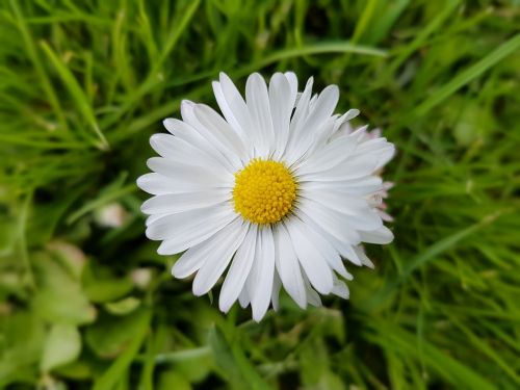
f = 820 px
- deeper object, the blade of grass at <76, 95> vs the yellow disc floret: The blade of grass.
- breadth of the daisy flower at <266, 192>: 2.5cm.
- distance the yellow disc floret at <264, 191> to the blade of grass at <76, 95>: 3.4cm.
